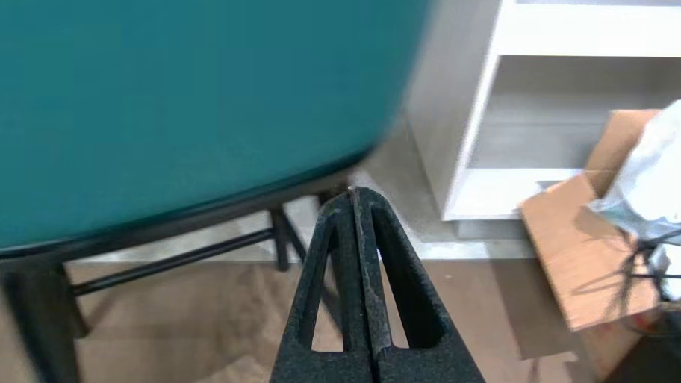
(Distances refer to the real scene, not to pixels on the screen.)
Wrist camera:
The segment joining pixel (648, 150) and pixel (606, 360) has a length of 36.0 cm.
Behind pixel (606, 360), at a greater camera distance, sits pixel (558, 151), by 33.4 cm.
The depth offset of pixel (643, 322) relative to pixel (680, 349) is 11.7 cm.
